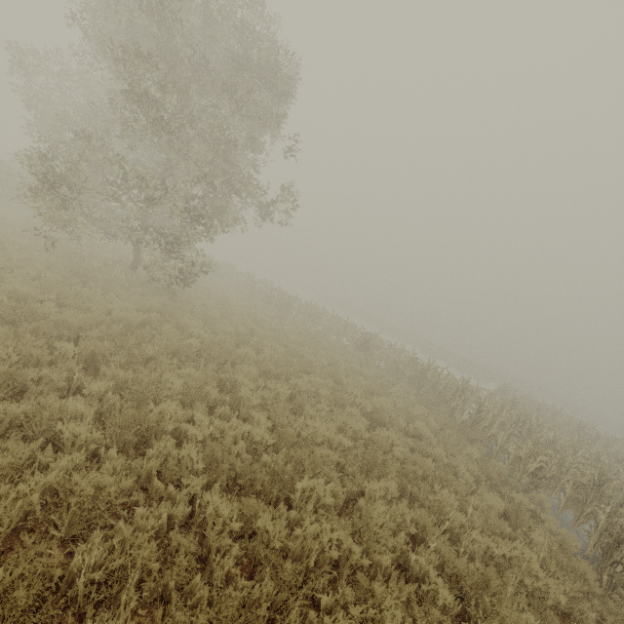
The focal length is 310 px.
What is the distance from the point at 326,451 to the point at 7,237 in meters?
14.2

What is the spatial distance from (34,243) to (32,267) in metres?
4.24

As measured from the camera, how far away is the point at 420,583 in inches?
181

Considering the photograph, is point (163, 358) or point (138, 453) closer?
point (138, 453)

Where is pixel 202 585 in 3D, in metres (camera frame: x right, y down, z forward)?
(-1.08, 2.68, 3.06)

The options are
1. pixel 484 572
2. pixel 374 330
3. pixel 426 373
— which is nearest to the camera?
pixel 484 572

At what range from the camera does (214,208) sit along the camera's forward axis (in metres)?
13.9

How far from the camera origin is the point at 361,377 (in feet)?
42.5

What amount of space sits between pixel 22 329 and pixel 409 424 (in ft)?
32.8

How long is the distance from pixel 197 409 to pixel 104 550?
118 inches

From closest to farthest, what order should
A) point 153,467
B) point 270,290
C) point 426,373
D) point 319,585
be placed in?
point 319,585, point 153,467, point 426,373, point 270,290

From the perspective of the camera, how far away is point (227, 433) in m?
5.67

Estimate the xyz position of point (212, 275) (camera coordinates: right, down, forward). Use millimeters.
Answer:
(-8273, -3027, 25828)

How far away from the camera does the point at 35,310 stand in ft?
21.3

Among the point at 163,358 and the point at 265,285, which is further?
the point at 265,285

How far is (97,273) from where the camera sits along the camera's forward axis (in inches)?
458

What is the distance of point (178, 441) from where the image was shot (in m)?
5.36

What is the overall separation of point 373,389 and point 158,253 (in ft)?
31.5

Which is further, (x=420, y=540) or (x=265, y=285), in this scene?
(x=265, y=285)

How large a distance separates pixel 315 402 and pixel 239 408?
103 inches

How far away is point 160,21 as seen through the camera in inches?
348

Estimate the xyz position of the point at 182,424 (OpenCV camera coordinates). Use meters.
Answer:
(-2.22, 1.94, 5.37)

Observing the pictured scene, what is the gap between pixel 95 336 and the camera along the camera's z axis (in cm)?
709
